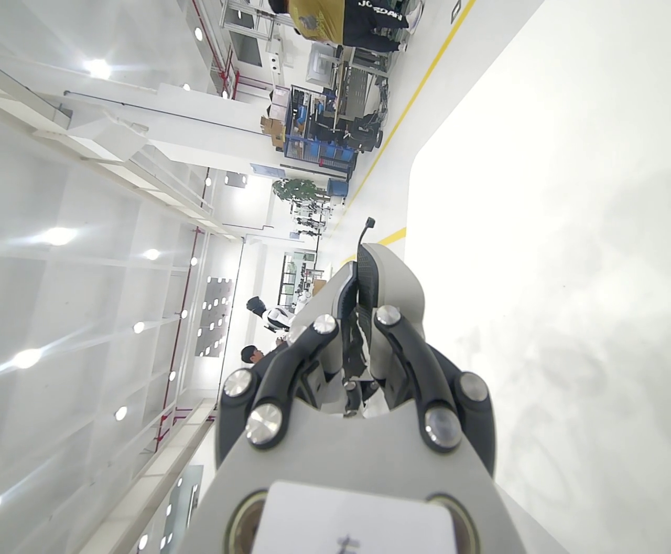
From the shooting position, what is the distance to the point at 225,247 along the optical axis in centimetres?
693.9

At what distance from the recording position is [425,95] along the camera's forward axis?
2221mm

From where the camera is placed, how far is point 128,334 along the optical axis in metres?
4.712

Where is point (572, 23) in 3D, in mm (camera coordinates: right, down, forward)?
(239, -260, 255)

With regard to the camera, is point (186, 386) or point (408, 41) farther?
point (186, 386)

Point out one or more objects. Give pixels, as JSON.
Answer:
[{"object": "thin black zip tie", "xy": [370, 222]}]

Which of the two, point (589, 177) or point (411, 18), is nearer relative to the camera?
point (589, 177)

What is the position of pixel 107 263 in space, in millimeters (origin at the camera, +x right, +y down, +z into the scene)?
(-4540, 82, 4274)

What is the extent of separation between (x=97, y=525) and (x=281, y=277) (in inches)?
227.02

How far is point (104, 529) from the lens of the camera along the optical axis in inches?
165.94

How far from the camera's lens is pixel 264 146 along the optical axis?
194.48 inches

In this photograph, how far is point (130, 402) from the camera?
16.287ft

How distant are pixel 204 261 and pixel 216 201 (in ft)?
5.936

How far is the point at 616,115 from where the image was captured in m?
0.208

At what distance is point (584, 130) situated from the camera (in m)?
0.232

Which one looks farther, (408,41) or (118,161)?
(118,161)

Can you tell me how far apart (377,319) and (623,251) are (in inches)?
9.37

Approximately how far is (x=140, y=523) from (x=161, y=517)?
1.945 ft
